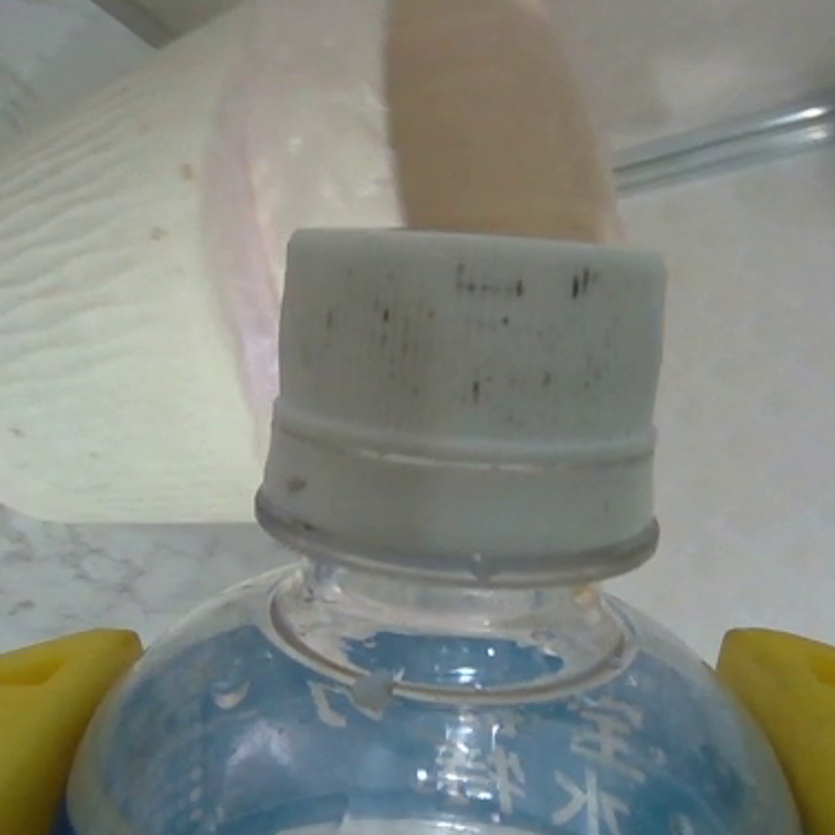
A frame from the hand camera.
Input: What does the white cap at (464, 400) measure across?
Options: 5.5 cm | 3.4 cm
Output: 3.4 cm
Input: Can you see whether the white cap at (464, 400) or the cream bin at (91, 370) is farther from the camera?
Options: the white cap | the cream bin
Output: the cream bin
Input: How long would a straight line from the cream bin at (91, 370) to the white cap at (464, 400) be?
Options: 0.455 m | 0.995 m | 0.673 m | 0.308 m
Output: 0.308 m
